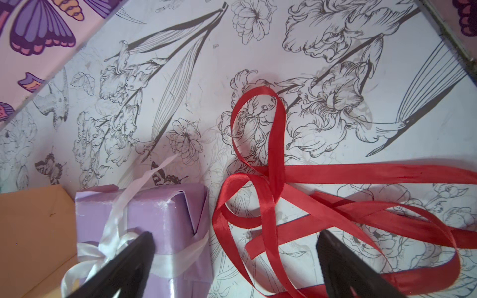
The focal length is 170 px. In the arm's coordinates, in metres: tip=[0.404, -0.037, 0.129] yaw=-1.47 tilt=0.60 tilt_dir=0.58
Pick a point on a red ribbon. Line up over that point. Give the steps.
Red ribbon: pixel (273, 181)
Spot straight below the gripper: (260, 200)
Gap right in the picture ≈ 0.013 m
Gap up in the picture ≈ 0.019 m
Picture right, in the arm's axes = (cos(yaw), sin(yaw)) = (cos(-1.47), sin(-1.47)) = (0.101, -0.995)
Picture up, in the arm's axes = (-sin(yaw), cos(yaw)) = (0.995, 0.101)
Move = gap right × picture right + gap up × picture up = 0.013 × (0.101, -0.995) + 0.019 × (0.995, 0.101) = (0.020, -0.011) m
Target = tip + move = (0.404, -0.037) + (0.020, -0.011) = (0.424, -0.048) m
Length of the move = √(0.020² + (-0.011)²) = 0.023 m
Lined up before the move (within 0.02 m)? 0.023 ≥ 0.02, so no
